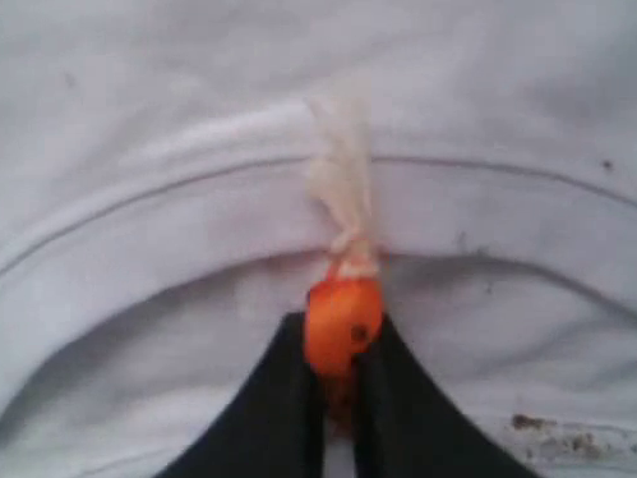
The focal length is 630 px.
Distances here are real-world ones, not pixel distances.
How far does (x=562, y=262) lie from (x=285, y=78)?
0.06m

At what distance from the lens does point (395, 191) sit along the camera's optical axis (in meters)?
0.11

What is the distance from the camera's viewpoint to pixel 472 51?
0.10 meters

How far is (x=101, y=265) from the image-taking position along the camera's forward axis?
120 millimetres

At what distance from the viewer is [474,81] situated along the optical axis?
102mm

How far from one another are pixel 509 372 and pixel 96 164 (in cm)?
8.7

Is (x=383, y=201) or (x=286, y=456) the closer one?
(x=286, y=456)

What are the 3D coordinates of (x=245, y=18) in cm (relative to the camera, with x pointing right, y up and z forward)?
(-1.2, 3.6, 10.0)

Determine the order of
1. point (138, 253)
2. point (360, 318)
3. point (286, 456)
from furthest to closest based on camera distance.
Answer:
point (138, 253) > point (360, 318) > point (286, 456)

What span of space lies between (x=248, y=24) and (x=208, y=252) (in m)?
0.04

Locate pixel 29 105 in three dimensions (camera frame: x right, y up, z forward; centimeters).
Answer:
(-5.0, 2.3, 10.8)

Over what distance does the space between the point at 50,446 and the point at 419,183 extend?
0.10 meters

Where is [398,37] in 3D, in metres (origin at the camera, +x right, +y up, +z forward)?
(0.013, 0.033, 0.100)

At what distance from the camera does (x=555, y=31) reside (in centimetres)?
9.8

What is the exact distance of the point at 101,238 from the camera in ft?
0.39

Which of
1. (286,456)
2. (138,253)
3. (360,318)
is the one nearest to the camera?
(286,456)

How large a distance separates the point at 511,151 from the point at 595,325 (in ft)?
0.12

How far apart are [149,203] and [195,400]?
43 millimetres

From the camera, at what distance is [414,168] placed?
4.28 inches

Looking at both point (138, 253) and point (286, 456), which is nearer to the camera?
point (286, 456)

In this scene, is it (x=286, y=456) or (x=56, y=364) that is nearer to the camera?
(x=286, y=456)

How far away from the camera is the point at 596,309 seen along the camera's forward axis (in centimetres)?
11.7

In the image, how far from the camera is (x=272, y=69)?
0.10 m
